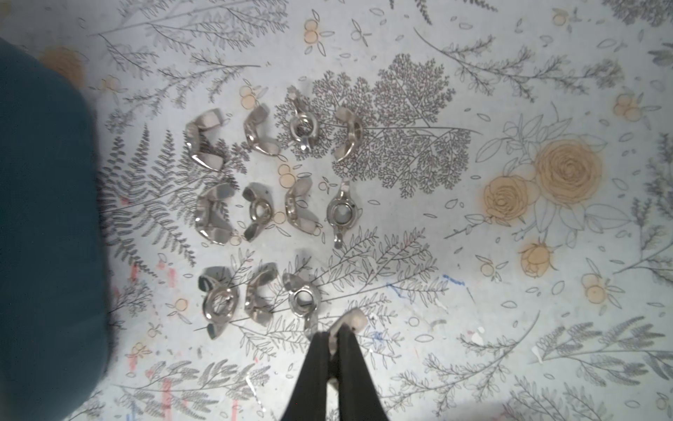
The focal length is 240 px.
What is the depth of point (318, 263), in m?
0.16
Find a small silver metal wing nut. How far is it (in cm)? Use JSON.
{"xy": [342, 208], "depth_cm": 15.5}
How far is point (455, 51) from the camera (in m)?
0.16
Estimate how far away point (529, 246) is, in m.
0.15
